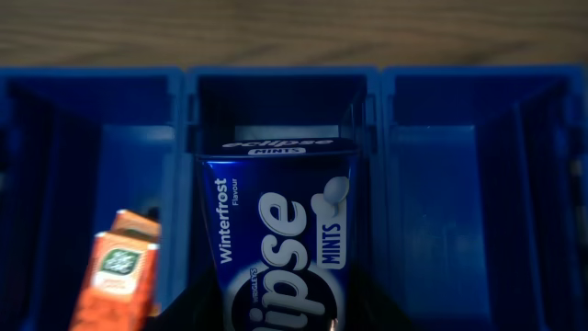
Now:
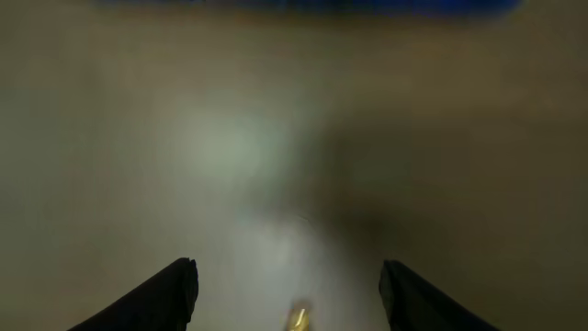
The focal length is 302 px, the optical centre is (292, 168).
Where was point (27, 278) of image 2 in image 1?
out of view
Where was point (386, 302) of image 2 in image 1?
on the gripper
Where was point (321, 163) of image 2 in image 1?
out of view
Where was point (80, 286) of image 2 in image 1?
out of view
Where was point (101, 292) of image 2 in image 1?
out of view
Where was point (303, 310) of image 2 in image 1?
out of view
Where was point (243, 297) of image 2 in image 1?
out of view
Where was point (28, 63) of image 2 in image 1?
out of view
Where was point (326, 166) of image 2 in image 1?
out of view
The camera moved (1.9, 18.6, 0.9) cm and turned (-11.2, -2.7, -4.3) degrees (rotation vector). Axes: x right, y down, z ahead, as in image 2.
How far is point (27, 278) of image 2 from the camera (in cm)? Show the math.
Match in image 1: out of view, so can't triangulate
Depth by eye ≈ 23.6 cm
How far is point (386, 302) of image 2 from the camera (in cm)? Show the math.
Match in image 1: it moves with the camera, so can't triangulate
Depth by eye ≈ 9.8 cm
